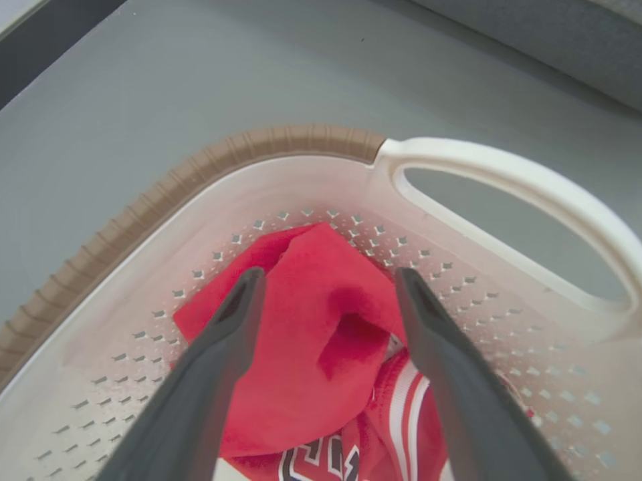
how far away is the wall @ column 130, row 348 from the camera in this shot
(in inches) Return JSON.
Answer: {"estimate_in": 6.0}
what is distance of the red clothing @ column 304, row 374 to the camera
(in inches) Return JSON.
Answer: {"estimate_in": 5.8}
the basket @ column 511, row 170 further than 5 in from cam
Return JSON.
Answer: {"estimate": false}
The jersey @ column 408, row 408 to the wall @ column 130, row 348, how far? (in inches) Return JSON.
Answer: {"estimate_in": 5.4}
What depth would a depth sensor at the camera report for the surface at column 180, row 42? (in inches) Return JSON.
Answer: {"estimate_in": 13.6}
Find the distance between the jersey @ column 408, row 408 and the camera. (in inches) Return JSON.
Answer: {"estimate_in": 6.4}
